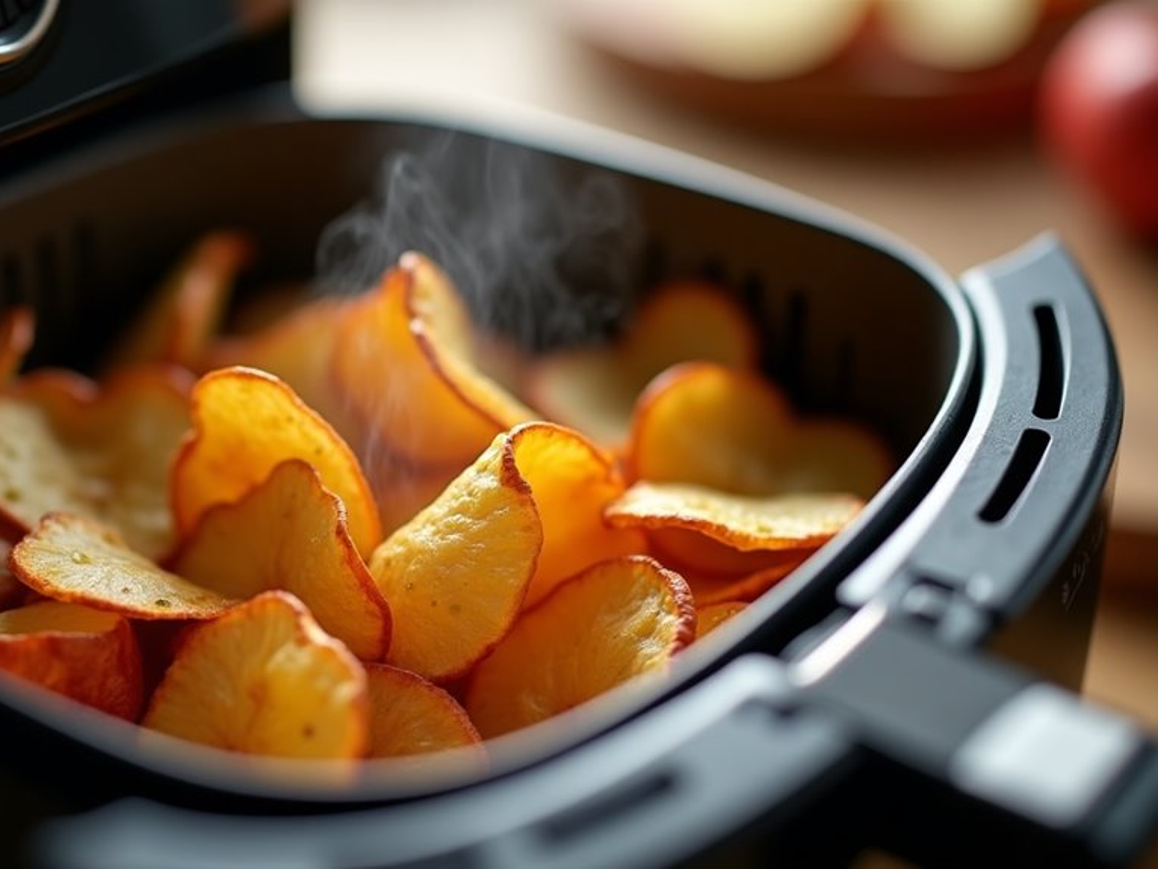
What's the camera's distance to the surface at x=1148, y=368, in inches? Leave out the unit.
31.6
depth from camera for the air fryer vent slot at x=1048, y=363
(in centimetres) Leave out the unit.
54.8
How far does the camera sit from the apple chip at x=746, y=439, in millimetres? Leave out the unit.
619
